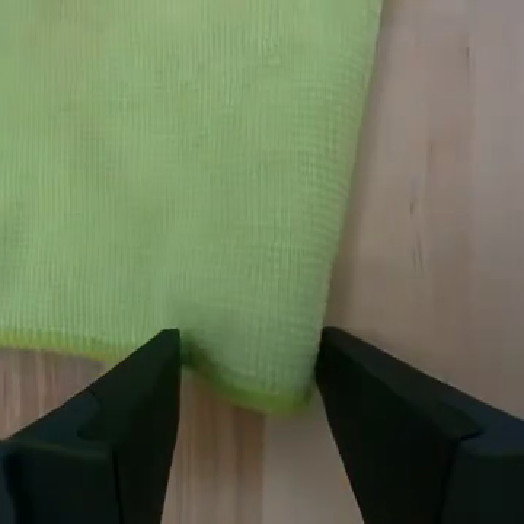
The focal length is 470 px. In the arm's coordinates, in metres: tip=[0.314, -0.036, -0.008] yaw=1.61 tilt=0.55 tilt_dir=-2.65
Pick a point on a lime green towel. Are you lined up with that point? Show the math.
Lime green towel: at (93, 189)
Going straight down, the gripper lands at: (247, 349)
Gap right in the image ≈ -0.038 m
Gap up in the image ≈ 0.041 m
Image right, in the arm's axes = (cos(yaw), sin(yaw)) = (cos(1.61), sin(1.61)) = (-0.039, 0.999)
Image up, in the arm's axes = (-sin(yaw), cos(yaw)) = (-0.999, -0.039)
Move = gap right * image right + gap up * image up = -0.038 * (-0.039, 0.999) + 0.041 * (-0.999, -0.039) = (-0.039, -0.040) m
Target = tip + move = (0.314, -0.036) + (-0.039, -0.040) = (0.275, -0.076) m
Distance to move = sqrt((-0.039)^2 + (-0.040)^2) = 0.056 m
Lined up (within 0.02 m)? 0.056 >= 0.02, so no
